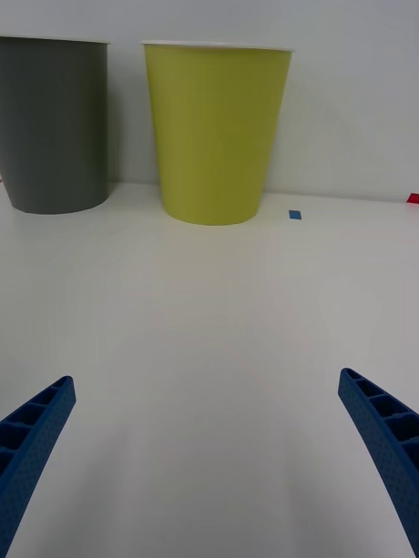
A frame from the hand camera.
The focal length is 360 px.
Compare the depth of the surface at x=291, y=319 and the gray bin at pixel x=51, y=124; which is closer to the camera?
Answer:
The surface at x=291, y=319.
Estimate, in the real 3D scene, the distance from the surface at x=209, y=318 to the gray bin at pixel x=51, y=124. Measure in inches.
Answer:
13.9in.
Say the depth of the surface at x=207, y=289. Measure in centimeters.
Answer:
39.5cm.
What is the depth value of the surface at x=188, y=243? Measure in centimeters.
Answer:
48.6cm.
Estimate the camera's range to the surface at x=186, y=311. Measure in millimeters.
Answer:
359mm.
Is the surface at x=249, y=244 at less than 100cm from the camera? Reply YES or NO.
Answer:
YES.
